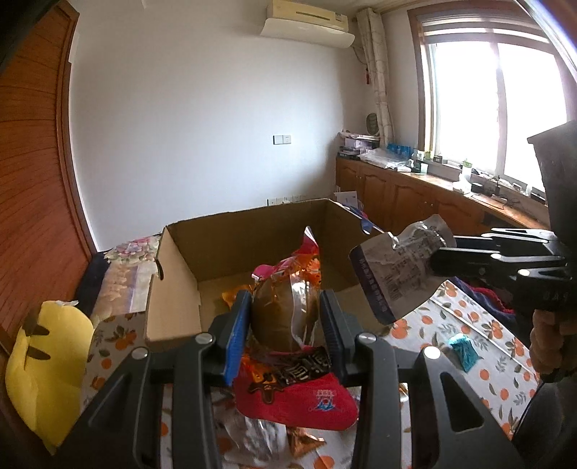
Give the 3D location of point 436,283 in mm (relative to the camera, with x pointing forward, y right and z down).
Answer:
(130, 107, 32)

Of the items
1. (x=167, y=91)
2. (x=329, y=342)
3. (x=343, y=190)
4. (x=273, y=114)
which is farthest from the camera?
(x=343, y=190)

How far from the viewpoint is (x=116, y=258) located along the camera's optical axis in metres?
0.836

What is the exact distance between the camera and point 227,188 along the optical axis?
1.914 m

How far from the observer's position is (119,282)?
0.689 m

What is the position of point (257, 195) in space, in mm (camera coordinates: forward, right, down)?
(2055, -278, -411)

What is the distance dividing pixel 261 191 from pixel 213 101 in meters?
0.944

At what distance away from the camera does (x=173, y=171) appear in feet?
5.407

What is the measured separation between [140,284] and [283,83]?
6.278ft

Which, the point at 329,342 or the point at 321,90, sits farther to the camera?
the point at 321,90

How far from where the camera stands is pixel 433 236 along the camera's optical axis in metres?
0.137

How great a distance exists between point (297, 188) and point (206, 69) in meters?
1.451

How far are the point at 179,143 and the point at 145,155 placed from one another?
1.013ft

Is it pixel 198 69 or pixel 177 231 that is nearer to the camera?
pixel 177 231

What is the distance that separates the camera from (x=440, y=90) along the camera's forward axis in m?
1.279

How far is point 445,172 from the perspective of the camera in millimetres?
1381

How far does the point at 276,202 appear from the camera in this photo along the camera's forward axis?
7.100 ft
